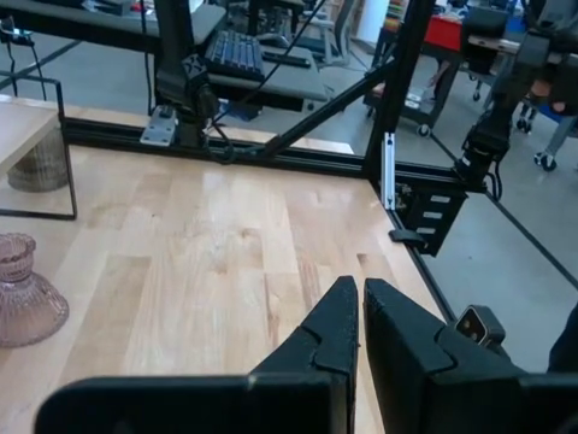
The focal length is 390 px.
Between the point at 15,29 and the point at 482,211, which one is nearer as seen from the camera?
the point at 15,29

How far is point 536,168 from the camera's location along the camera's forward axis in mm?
3747

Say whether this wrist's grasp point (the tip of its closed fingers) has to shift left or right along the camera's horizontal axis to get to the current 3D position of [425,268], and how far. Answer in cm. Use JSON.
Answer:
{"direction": "right", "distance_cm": 19.0}

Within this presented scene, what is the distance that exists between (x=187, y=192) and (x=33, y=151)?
0.677 feet

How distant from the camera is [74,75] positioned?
320.6cm

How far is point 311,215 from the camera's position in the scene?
25.53 inches

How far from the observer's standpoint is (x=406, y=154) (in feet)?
10.543

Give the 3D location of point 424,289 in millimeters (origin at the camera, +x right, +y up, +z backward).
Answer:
(192, -103, -535)

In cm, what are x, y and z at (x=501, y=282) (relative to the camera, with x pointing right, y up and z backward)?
(119.8, -37.0, -209.6)

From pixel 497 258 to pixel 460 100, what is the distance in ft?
11.456

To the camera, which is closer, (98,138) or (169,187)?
(169,187)

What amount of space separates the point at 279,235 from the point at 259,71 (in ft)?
1.889

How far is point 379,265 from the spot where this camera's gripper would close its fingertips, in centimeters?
47.6

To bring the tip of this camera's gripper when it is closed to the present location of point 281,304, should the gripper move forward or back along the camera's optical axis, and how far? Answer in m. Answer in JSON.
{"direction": "forward", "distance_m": 0.360}

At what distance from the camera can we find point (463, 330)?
45.5cm

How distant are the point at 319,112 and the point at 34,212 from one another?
484 mm

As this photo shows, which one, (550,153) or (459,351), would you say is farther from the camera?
(550,153)

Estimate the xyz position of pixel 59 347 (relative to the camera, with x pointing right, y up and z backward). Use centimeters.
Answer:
(-21.2, -12.1, -37.6)

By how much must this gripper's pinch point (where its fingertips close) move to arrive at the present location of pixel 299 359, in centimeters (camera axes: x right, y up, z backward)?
(-1.7, -0.3, 4.6)

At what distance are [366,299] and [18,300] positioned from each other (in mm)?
380

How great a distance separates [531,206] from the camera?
296.5 cm

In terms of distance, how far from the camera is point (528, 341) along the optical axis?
1.744 metres

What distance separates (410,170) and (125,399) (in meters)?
0.863

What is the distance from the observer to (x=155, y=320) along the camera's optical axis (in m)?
0.421

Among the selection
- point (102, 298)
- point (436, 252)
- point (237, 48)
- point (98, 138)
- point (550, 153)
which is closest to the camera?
point (102, 298)

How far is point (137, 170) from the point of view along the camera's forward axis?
667 millimetres

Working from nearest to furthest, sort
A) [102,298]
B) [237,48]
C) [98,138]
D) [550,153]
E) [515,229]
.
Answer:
[102,298]
[98,138]
[237,48]
[515,229]
[550,153]
